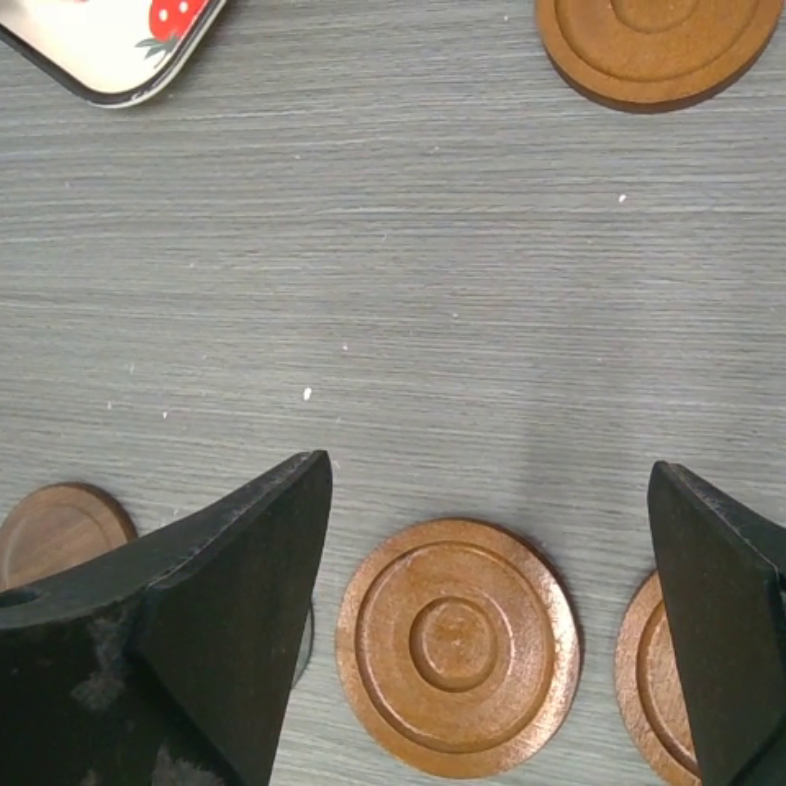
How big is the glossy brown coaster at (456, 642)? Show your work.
Real size ≈ 10.8 cm
Edges: (368, 558), (547, 738)
Size in pixels = √((547 - 368)² + (738 - 558)²) = 254 px
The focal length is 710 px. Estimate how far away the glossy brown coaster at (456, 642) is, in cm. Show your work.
Distance = focal length × real size / size in pixels = 710 × 10.8 / 254 = 30.2 cm
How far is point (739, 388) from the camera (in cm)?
29.6
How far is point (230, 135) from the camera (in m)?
0.37
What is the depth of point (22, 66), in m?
0.40
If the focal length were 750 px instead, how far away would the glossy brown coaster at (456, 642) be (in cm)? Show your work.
Distance = focal length × real size / size in pixels = 750 × 10.8 / 254 = 31.9 cm
